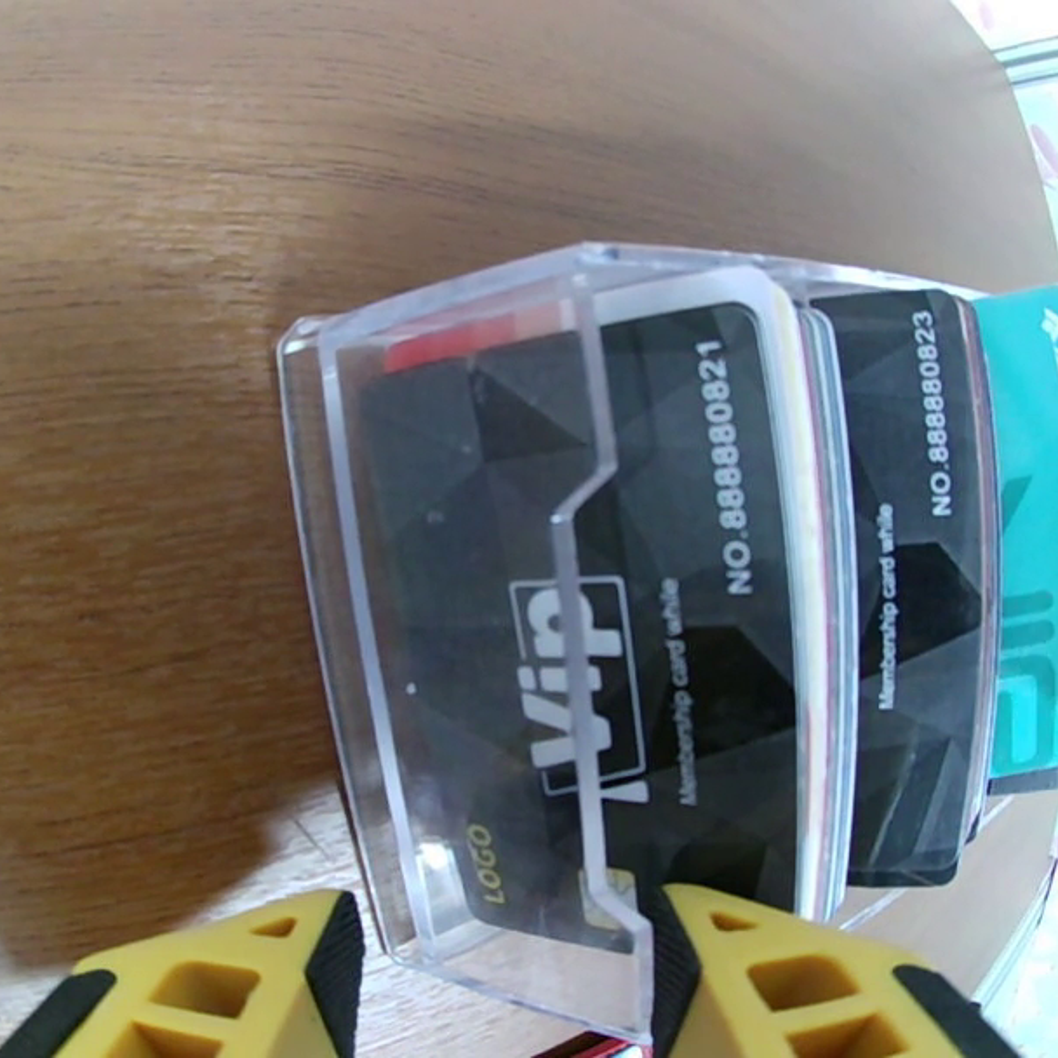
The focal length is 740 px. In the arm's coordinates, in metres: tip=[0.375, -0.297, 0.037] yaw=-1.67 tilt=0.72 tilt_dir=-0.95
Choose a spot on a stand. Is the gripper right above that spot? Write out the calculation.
Stand: pixel (456, 521)
Spot straight below the gripper: (532, 908)
Offset right in the image ≈ -0.009 m
Offset up in the image ≈ 0.051 m
Image right, in the arm's axes = (cos(yaw), sin(yaw)) = (cos(-1.67), sin(-1.67)) = (-0.099, -0.995)
Image up, in the arm's axes = (-sin(yaw), cos(yaw)) = (0.995, -0.099)
Move = offset right · image right + offset up · image up = -0.009 · (-0.099, -0.995) + 0.051 · (0.995, -0.099) = (0.052, 0.004) m
New position = tip + move = (0.375, -0.297) + (0.052, 0.004) = (0.427, -0.293) m
Distance to move = √(0.052² + 0.004²) = 0.052 m
Lined up (within 0.02 m)? 0.052 ≥ 0.02, so no
